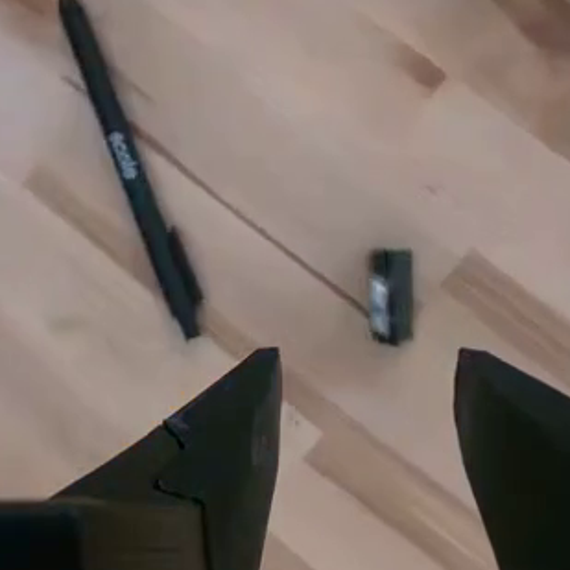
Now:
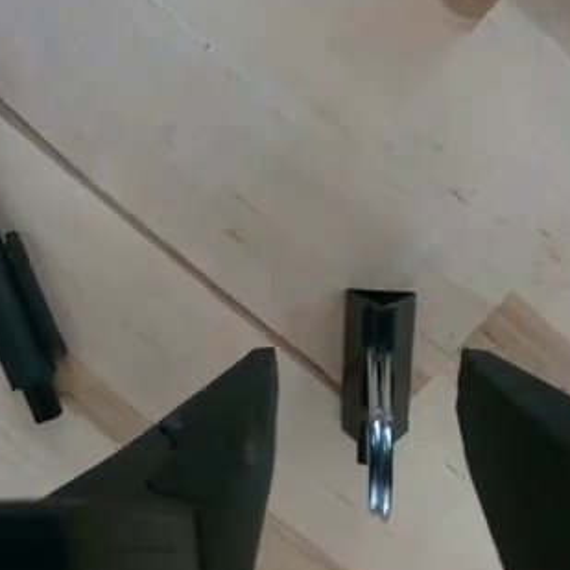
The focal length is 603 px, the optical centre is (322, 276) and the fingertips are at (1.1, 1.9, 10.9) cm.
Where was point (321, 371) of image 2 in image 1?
[356, 303]
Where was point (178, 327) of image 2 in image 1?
[268, 279]
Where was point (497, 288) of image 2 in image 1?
[462, 245]
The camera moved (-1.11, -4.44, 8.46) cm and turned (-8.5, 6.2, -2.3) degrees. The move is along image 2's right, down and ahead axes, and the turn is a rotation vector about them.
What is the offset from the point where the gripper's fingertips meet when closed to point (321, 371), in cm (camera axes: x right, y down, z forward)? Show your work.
Match in image 1: (356, 303)
Lens distortion: small
Corrected for the turn = (356, 303) rotated by (8.5, -6.2, 2.3) degrees = (291, 213)
Shift in y = 213 − 371 = -158 px
Pixels from centre = 213 − 276 = -63 px
Depth = (focal length × move down − pixels from centre × move ahead) ÷ shift = (603 × (-4.44) − (-63) × 8.46) ÷ (-158) = (-2677.32 − (-532.98)) ÷ (-158) = -2144.34 ÷ (-158) = 13.6 cm
Right of the camera = (x − centre x) × depth ÷ focal length = (321 − 322) × 13.6 ÷ 603 = 0.0 cm
Down from the camera = (y − centre y) × depth ÷ focal length = (371 − 276) × 13.6 ÷ 603 = 2.1 cm
From the fingertips = (right, down, depth) − fingertips = (0.0, 2.1, 13.6) − (1.1, 1.9, 10.9) = (-1.1, 0.2, 2.7) cm
Between the fingers? no
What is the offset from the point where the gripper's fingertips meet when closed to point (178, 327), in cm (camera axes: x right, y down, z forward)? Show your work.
Match in image 1: (268, 279)
Lens distortion: small
Corrected for the turn = (268, 279) rotated by (8.5, -6.2, 2.3) degrees = (202, 185)
Shift in y = 185 − 327 = -142 px
Pixels from centre = 185 − 276 = -91 px
Depth = (focal length × move down − pixels from centre × move ahead) ÷ shift = (603 × (-4.44) − (-91) × 8.46) ÷ (-142) = (-2677.32 − (-769.86)) ÷ (-142) = -1907.46 ÷ (-142) = 13.4 cm
Right of the camera = (x − centre x) × depth ÷ focal length = (178 − 322) × 13.4 ÷ 603 = -3.2 cm
Down from the camera = (y − centre y) × depth ÷ focal length = (327 − 276) × 13.4 ÷ 603 = 1.1 cm
From the fingertips = (right, down, depth) − fingertips = (-3.2, 1.1, 13.4) − (1.1, 1.9, 10.9) = (-4.3, -0.8, 2.5) cm
Between the fingers? no
